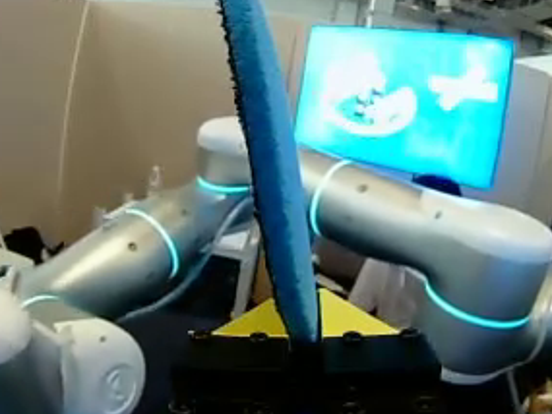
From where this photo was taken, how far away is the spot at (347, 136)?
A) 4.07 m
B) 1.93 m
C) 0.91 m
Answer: B
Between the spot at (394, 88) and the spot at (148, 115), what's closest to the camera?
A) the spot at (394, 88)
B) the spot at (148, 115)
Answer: A
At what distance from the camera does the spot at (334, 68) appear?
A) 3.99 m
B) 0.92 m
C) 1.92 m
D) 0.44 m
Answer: C
